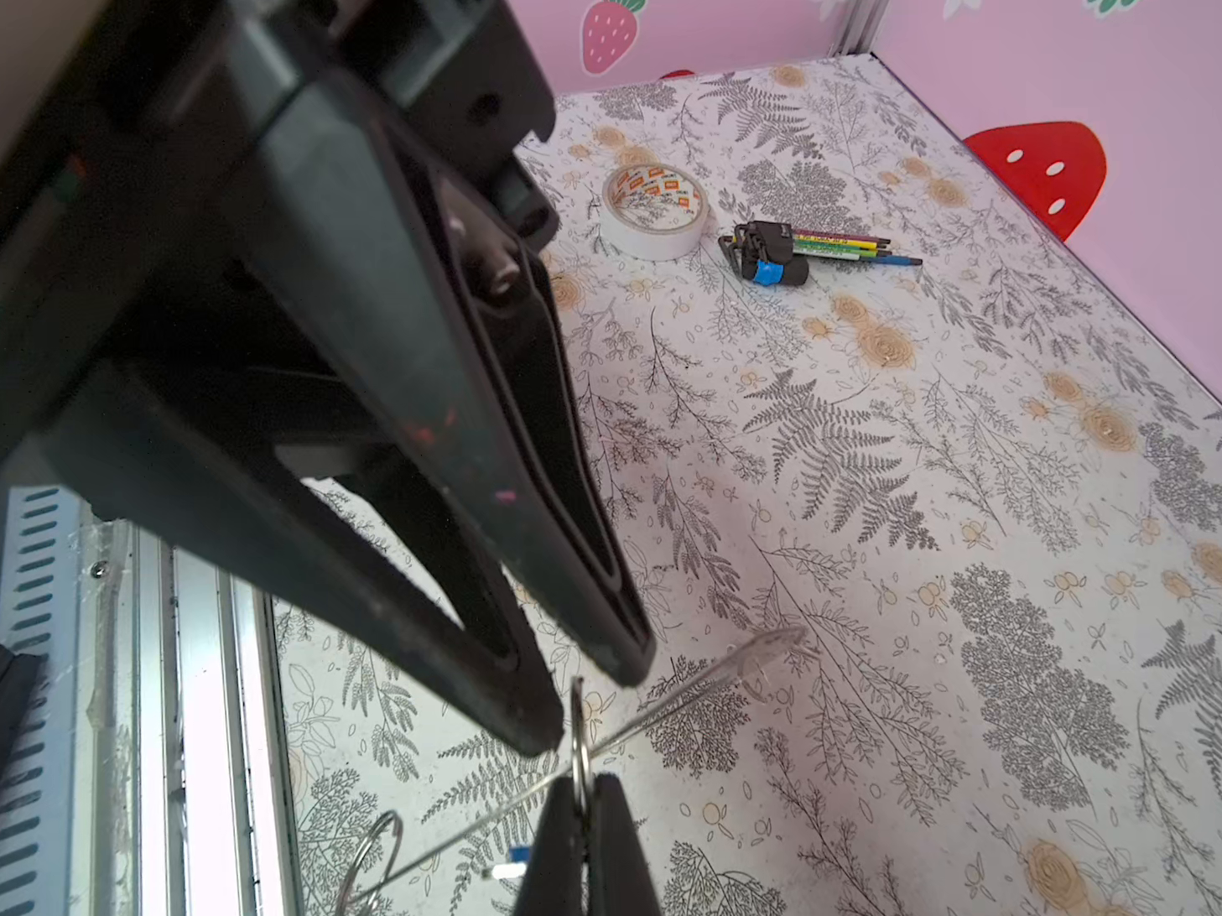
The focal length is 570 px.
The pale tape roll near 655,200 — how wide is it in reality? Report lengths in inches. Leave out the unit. 3.6
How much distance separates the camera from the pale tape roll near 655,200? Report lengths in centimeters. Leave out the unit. 48.6
